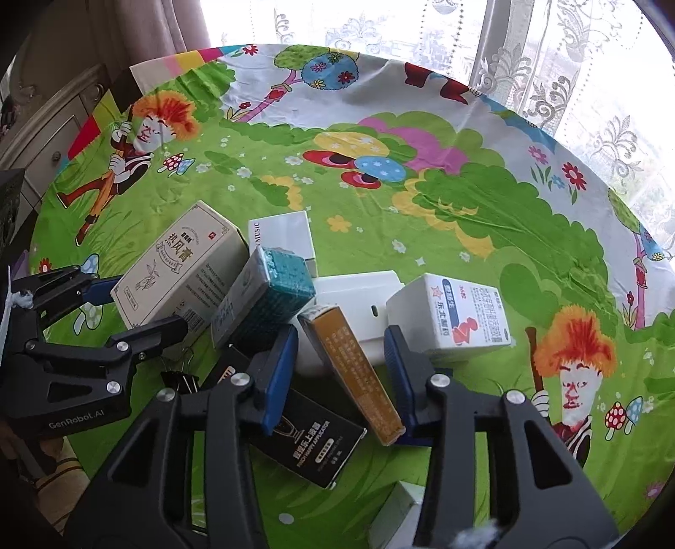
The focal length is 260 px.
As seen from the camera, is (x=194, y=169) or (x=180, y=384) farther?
(x=194, y=169)

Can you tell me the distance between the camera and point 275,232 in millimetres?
162

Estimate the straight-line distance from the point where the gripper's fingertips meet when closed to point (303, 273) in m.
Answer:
0.037

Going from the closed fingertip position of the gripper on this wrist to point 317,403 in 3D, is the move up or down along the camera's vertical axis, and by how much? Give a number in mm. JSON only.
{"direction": "down", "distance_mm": 31}

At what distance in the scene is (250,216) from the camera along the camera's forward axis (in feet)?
0.726

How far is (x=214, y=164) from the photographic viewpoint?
26.4cm

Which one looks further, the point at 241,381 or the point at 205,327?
the point at 205,327

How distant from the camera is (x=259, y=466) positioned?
0.119m

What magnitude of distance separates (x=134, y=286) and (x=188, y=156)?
0.742 feet

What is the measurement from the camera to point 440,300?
12.1cm

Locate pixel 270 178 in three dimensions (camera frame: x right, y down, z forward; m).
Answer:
(-0.073, -0.085, 0.248)

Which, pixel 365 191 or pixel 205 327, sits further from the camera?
pixel 365 191

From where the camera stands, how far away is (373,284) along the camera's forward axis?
16.7cm

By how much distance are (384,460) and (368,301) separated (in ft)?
0.343

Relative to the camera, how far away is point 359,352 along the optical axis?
0.109m

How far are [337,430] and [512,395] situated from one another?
79 mm

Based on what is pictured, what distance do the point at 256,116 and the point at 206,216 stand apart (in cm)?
25.3

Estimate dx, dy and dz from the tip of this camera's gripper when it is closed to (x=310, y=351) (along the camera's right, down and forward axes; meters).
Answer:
(-0.019, 0.013, 0.007)

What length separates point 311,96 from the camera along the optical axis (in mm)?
335

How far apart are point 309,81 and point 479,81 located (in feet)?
0.877

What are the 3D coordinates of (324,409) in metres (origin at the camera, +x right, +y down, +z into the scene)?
(-0.008, 0.069, 0.109)

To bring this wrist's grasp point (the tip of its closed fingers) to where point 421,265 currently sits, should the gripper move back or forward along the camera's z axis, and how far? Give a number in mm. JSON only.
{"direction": "forward", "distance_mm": 68}

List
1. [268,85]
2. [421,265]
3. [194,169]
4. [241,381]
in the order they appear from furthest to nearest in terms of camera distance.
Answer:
[268,85] → [194,169] → [421,265] → [241,381]

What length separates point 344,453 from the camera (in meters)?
0.097

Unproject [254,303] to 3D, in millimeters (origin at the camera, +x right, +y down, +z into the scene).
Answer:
(-41, 19, 115)

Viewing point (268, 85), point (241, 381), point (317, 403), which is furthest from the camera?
point (268, 85)

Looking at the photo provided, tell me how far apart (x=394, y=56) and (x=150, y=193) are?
1.464 feet
